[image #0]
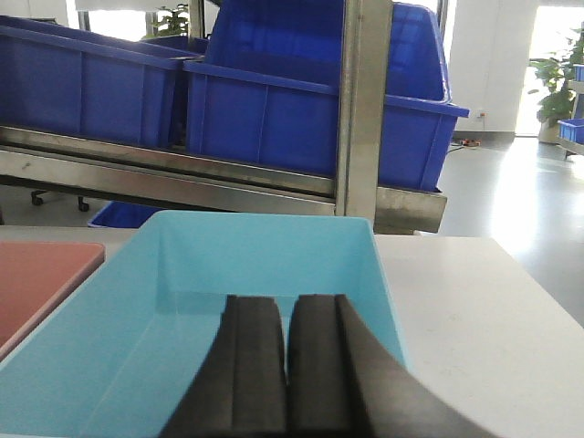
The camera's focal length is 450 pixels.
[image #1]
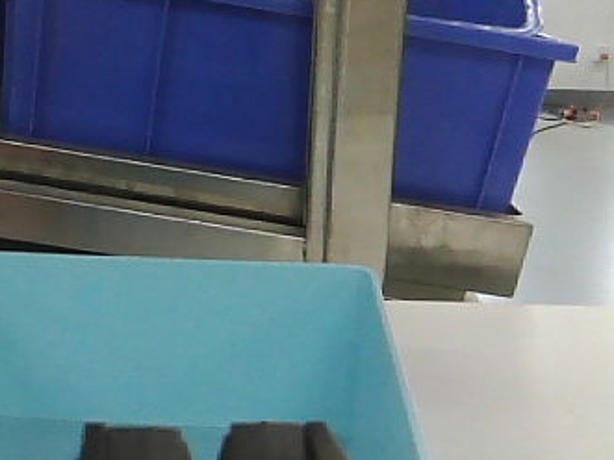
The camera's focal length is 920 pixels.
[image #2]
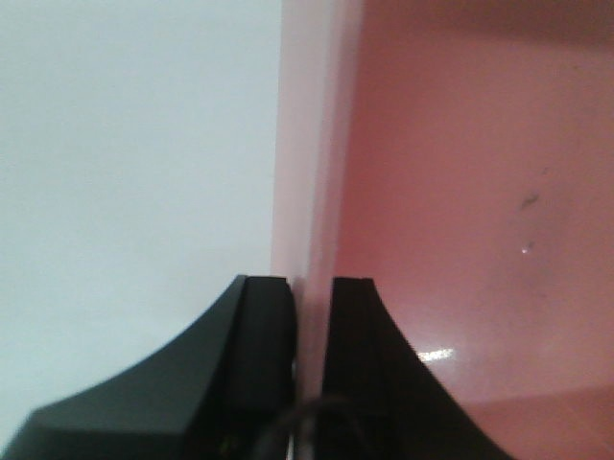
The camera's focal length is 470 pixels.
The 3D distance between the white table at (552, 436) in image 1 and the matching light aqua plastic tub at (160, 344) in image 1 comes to 23.3 centimetres.
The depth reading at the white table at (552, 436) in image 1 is 54.6 centimetres.
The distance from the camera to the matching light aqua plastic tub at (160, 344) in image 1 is 49.3 centimetres.
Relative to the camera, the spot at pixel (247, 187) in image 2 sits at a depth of 25.4 centimetres.
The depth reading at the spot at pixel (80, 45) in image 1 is 72.5 centimetres.
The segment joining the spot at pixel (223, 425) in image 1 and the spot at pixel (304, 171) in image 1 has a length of 25.4 centimetres.
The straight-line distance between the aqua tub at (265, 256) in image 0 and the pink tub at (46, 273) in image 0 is 21.3 centimetres.
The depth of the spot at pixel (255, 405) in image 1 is 50.3 centimetres.
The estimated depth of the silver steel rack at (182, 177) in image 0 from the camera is 73.3 centimetres.
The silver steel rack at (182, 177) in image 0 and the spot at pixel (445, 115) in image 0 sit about 42.4 centimetres from each other.
